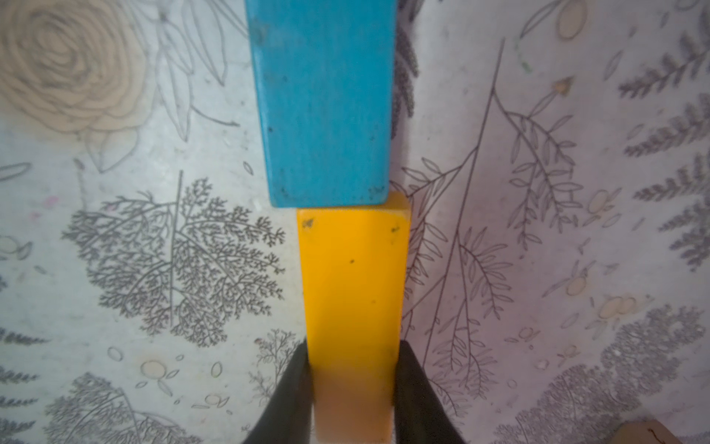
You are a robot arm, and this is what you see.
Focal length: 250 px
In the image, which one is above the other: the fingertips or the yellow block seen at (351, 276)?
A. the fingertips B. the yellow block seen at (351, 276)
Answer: B. the yellow block seen at (351, 276)
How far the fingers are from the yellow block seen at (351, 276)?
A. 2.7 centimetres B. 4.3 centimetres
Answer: B. 4.3 centimetres
